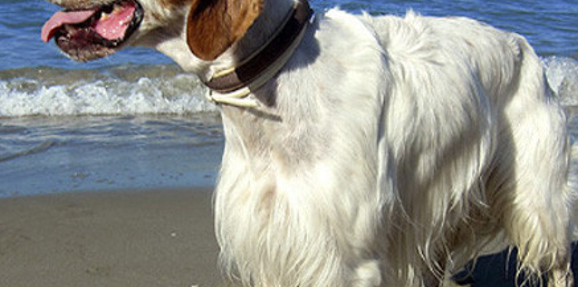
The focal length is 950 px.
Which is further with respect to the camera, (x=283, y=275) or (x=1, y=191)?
(x=1, y=191)

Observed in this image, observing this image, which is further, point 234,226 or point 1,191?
point 1,191

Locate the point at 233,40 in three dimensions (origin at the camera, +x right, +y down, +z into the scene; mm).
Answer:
(-153, -285, 2618)

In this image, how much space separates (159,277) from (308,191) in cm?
182

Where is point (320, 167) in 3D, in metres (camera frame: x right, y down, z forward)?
(0.09, 0.07, 2.85)

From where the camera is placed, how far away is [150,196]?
19.0 feet

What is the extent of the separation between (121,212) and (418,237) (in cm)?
251

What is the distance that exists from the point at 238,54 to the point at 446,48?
2.94ft

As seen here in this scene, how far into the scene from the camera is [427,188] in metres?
3.30

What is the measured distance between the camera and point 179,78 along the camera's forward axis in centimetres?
994

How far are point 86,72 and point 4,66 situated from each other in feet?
3.89

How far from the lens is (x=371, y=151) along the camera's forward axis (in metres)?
2.89

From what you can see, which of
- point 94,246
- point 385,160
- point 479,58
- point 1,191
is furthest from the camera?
point 1,191

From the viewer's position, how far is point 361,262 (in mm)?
3006

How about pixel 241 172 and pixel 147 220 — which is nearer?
pixel 241 172

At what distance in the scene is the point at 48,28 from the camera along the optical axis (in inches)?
113

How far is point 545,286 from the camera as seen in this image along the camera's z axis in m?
4.72

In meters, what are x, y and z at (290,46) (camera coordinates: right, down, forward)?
(0.00, -0.29, 2.83)

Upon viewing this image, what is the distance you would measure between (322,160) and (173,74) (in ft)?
25.1

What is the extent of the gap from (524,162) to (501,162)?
85 millimetres

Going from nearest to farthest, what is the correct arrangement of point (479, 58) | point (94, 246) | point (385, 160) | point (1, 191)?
point (385, 160) < point (479, 58) < point (94, 246) < point (1, 191)

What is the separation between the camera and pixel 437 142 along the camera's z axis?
3.21 metres

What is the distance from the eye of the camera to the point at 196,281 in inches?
176
